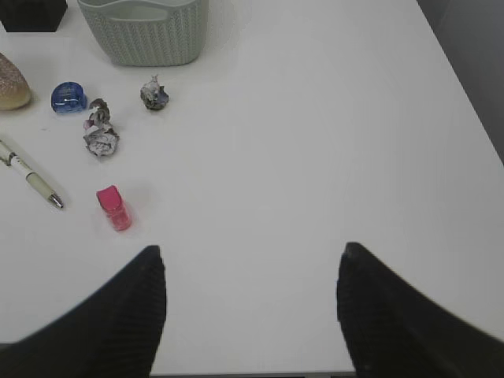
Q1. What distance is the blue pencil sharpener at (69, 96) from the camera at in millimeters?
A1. 461 millimetres

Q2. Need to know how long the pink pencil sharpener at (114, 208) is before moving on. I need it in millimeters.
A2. 43 millimetres

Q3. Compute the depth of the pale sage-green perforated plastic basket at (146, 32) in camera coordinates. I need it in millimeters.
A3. 467 millimetres

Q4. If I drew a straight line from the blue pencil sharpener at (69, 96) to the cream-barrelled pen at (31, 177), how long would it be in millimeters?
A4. 116 millimetres

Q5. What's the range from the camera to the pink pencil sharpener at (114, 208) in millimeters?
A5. 346 millimetres

